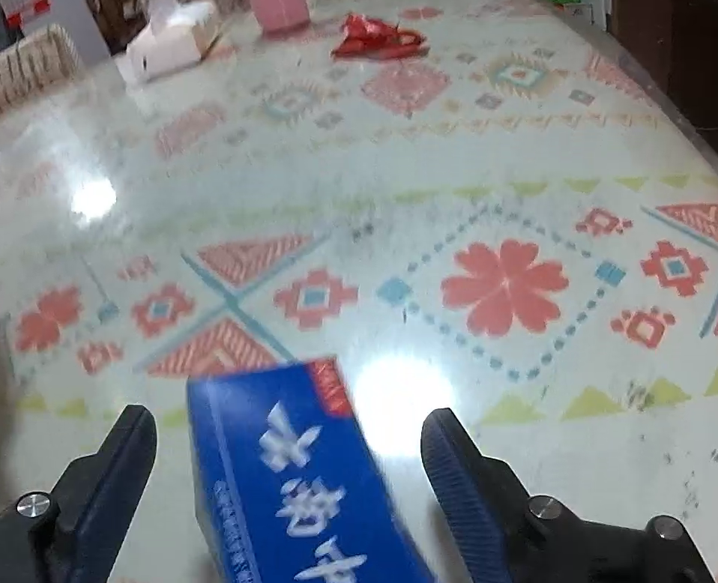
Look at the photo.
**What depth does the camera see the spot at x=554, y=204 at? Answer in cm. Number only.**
21.4

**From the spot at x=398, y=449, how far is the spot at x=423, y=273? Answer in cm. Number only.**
8.1

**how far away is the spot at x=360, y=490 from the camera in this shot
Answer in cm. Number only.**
10.8

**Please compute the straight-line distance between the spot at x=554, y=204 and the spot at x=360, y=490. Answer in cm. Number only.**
17.1

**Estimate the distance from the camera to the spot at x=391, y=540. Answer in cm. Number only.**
9.8

